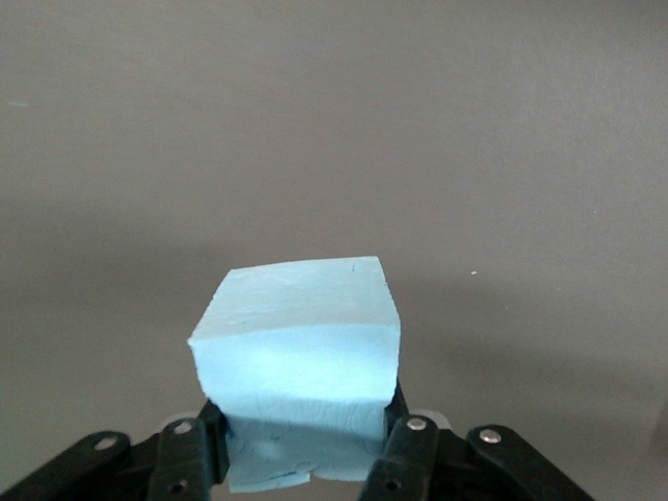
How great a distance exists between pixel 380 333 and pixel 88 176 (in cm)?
35.6

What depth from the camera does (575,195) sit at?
0.372m

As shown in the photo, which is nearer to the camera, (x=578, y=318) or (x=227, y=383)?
(x=227, y=383)

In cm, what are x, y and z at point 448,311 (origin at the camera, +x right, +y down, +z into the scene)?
(10.9, 5.6, 39.8)

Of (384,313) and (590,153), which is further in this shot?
(590,153)

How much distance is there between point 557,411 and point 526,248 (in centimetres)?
18.7

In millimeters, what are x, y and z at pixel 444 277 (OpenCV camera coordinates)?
(103, 21, 389)

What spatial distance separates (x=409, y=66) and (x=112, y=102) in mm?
257

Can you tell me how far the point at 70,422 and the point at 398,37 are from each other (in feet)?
1.625

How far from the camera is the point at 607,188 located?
371mm

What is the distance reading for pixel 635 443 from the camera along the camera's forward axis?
0.438 metres

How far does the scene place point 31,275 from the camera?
15.00 inches

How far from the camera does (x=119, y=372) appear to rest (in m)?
0.408

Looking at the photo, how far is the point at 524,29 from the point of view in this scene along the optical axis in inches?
13.25

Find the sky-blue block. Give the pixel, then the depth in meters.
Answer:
[297,339], 0.110 meters

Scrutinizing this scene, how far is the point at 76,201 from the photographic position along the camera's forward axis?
0.365 metres

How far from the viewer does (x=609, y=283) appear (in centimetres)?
39.4
